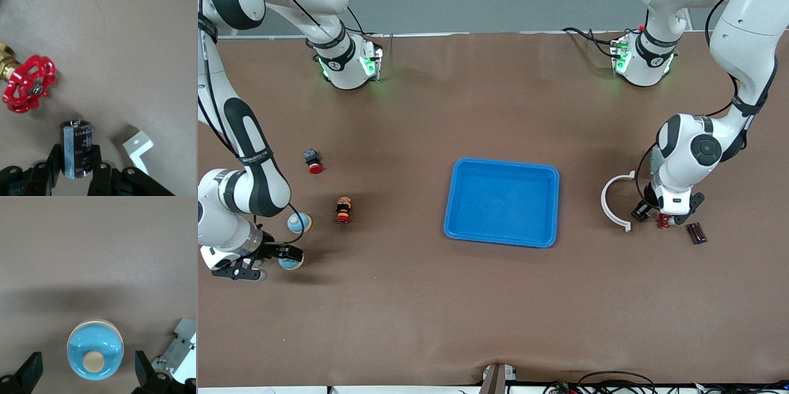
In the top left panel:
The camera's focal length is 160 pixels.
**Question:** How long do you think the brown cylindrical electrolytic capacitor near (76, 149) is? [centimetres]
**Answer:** Around 5.0 cm

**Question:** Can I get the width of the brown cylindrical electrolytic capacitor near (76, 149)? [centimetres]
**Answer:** Around 2.7 cm

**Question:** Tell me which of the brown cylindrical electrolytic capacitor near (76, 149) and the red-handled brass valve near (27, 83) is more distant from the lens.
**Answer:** The brown cylindrical electrolytic capacitor

